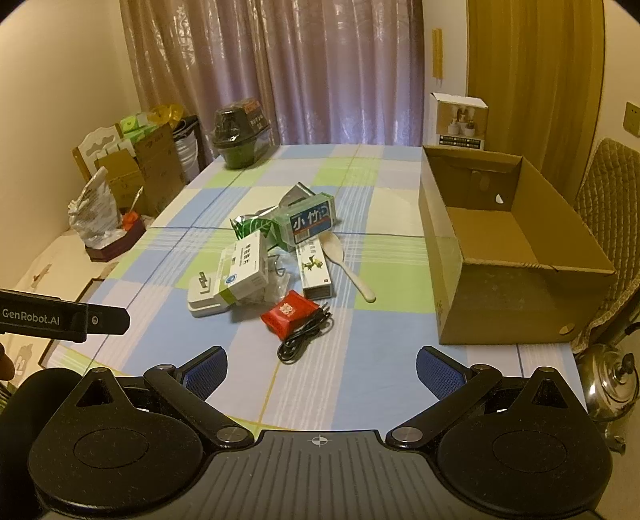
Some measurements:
the white medicine box at column 245, row 269 depth estimate (cm):
36.5
the long white box at column 316, row 270 depth estimate (cm):
41.0
the green tissue pack at column 310, row 222 depth estimate (cm):
44.7
